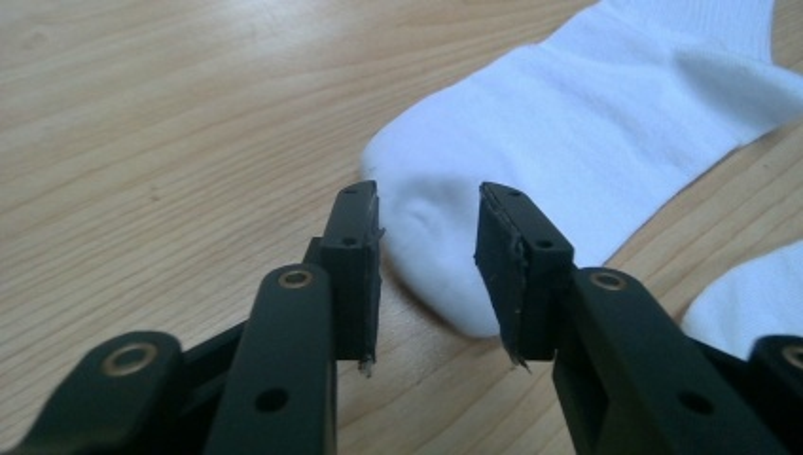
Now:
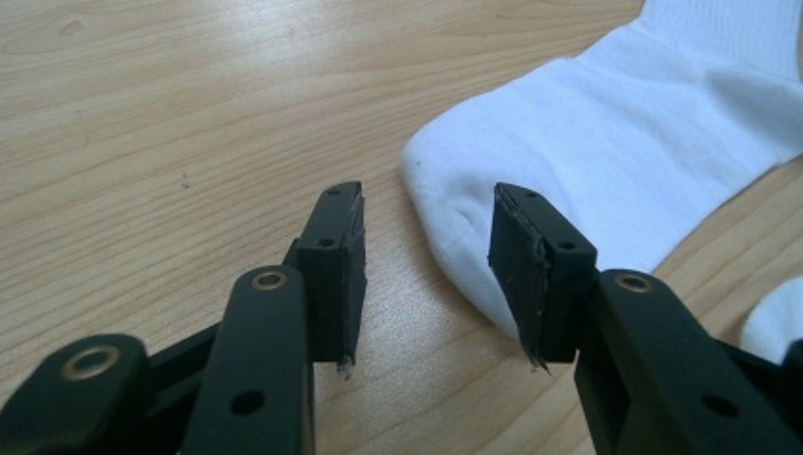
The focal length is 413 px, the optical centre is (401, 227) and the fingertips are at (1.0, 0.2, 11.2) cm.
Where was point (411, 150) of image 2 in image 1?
[371, 152]
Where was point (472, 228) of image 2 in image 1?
[426, 229]
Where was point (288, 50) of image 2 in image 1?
[251, 52]
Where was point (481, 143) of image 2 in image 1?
[439, 141]
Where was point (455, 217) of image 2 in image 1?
[409, 219]
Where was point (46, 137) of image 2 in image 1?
[18, 156]
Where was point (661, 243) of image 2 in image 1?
[617, 233]
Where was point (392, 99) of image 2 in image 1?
[355, 98]
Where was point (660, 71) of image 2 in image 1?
[626, 53]
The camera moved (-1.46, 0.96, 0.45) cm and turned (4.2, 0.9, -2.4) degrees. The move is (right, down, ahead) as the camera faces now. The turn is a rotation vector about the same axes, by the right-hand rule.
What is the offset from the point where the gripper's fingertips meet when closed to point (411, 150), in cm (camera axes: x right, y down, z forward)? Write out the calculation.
In image 1: (371, 152)
Lens distortion: small
Corrected for the turn = (371, 152) rotated by (-4.2, -0.9, 2.4) degrees = (367, 182)
Shift in x = 367 − 411 = -44 px
Pixels from centre = 367 − 401 = -34 px
Depth = (focal length × move right − pixels from centre × move ahead) ÷ shift = (413 × (-1.46) − (-34) × 0.45) ÷ (-44) = (-602.98 − (-15.3)) ÷ (-44) = -587.68 ÷ (-44) = 13.4 cm
Right of the camera = (x − centre x) × depth ÷ focal length = (411 − 401) × 13.4 ÷ 413 = 0.3 cm
Down from the camera = (y − centre y) × depth ÷ focal length = (150 − 227) × 13.4 ÷ 413 = -2.5 cm
Offset = (right, down, depth) − fingertips = (0.3, -2.5, 13.4) − (1.0, 0.2, 11.2) = (-0.7, -2.7, 2.2) cm
Is that point where the fingertips would close? no
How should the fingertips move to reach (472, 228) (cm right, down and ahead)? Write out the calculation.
In image 1: (426, 229)
Lens distortion: small
Corrected for the turn = (426, 229) rotated by (-4.2, -0.9, 2.4) degrees = (419, 260)
Shift in x = 419 − 472 = -53 px
Pixels from centre = 419 − 401 = 18 px
Depth = (focal length × move right − pixels from centre × move ahead) ÷ shift = (413 × (-1.46) − 18 × 0.45) ÷ (-53) = (-602.98 − 8.1) ÷ (-53) = -611.08 ÷ (-53) = 11.5 cm
Right of the camera = (x − centre x) × depth ÷ focal length = (472 − 401) × 11.5 ÷ 413 = 2.0 cm
Down from the camera = (y − centre y) × depth ÷ focal length = (228 − 227) × 11.5 ÷ 413 = 0.0 cm
Offset = (right, down, depth) − fingertips = (2.0, 0.0, 11.5) − (1.0, 0.2, 11.2) = (1.0, -0.2, 0.3) cm
Is that point where the fingertips would close? yes
